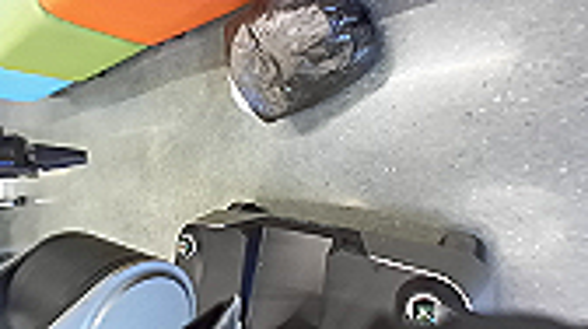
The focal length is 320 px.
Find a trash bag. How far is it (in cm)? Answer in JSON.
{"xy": [306, 43], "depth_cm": 68.3}
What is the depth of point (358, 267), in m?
0.522
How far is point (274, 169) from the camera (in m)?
0.956
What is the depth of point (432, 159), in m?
0.711
